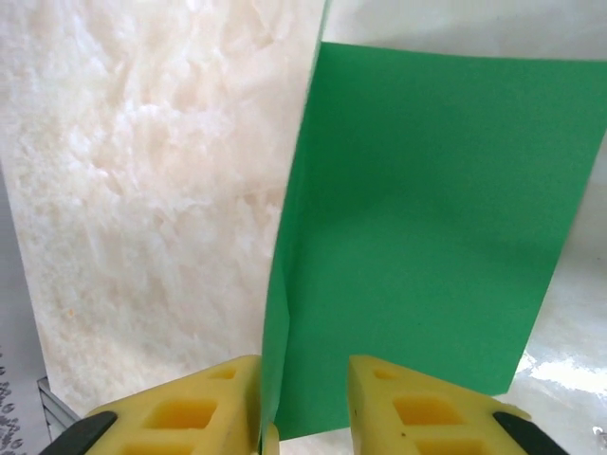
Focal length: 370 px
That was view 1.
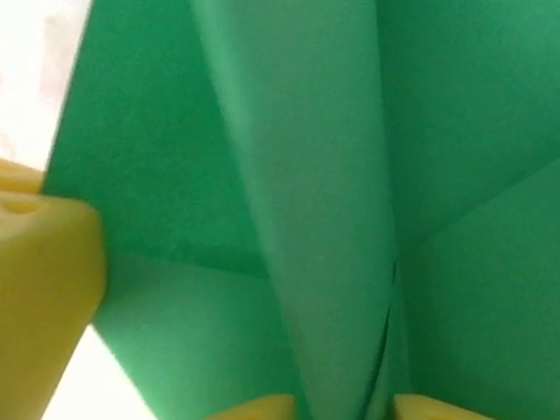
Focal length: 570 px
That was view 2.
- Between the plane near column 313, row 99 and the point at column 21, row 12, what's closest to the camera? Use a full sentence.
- The plane near column 313, row 99 and the point at column 21, row 12 differ in depth, and the closer of them is the plane near column 313, row 99.
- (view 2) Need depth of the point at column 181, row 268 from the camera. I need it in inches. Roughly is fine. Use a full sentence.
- Along the camera's viewing axis, the point at column 181, row 268 is 4 inches out.
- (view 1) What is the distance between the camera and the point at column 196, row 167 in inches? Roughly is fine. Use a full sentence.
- The distance from the camera to the point at column 196, row 167 is 9 inches.
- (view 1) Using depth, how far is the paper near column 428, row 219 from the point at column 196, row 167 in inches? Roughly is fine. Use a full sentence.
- In the real scene, the paper near column 428, row 219 and the point at column 196, row 167 are separated by 6 inches, point to point.
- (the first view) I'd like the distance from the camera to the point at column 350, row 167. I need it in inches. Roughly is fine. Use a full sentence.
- The estimated depth of the point at column 350, row 167 from the camera is 6 inches.
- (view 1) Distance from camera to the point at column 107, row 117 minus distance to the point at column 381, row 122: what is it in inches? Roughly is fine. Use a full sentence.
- Subtracting the depth of the point at column 381, row 122 from that of the point at column 107, row 117 gives 5 inches.
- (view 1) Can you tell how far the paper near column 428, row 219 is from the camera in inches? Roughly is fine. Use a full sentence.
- Relative to the camera, the paper near column 428, row 219 sits at a depth of 5 inches.
